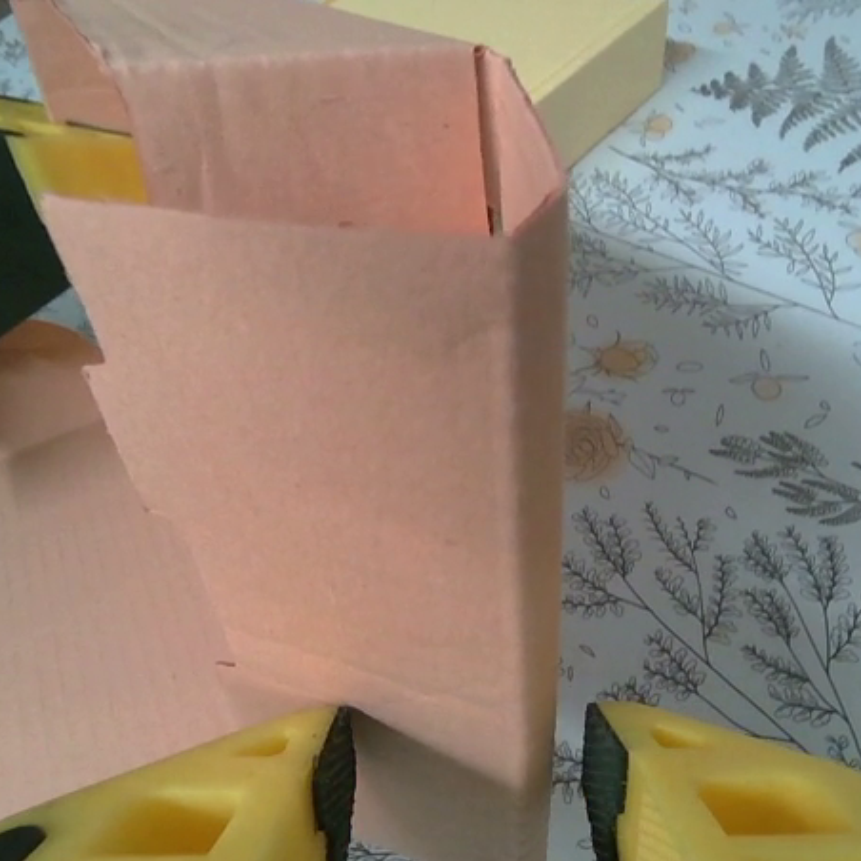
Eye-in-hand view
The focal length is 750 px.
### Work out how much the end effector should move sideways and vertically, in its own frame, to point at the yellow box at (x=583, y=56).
Right 50 mm; up 92 mm

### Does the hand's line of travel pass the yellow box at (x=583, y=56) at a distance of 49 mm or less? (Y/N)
N

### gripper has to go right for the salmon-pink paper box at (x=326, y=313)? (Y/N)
N

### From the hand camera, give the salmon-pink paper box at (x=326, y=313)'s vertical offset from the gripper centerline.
Up 57 mm

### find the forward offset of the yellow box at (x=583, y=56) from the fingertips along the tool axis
262 mm

